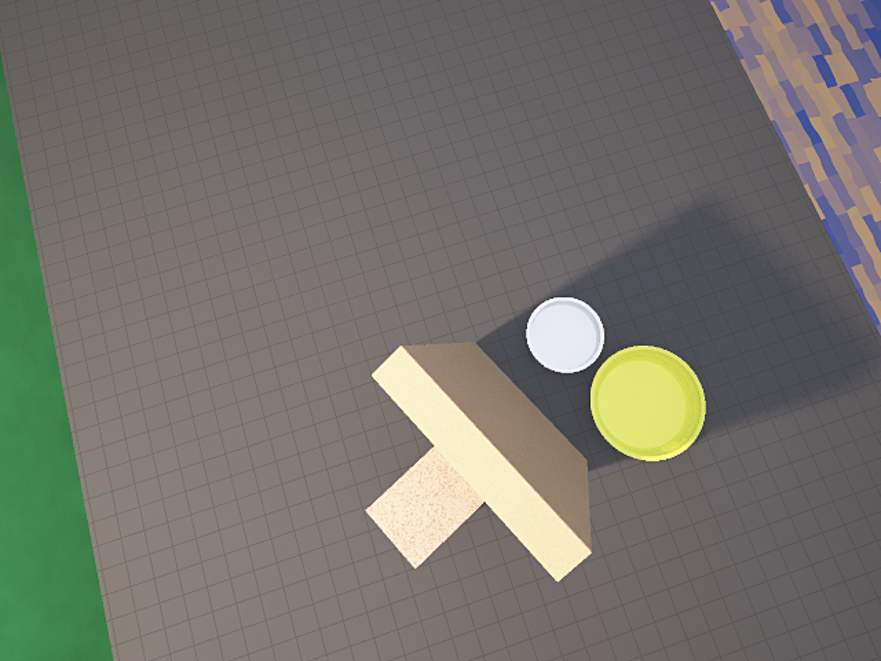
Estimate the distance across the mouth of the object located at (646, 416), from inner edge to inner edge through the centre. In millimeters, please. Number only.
96
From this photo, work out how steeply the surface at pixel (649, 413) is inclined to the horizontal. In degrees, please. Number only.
0
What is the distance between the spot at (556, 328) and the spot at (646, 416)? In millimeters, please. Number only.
115
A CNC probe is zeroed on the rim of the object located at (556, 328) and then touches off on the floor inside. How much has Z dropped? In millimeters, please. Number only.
9
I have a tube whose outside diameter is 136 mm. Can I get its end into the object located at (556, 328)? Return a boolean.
false
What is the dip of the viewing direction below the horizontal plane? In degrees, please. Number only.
77
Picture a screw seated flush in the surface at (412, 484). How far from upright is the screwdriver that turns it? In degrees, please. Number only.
0
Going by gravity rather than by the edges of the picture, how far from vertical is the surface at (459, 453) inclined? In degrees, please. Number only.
72
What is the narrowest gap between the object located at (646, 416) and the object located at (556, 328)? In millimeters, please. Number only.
8
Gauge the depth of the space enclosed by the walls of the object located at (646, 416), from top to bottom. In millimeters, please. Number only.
16
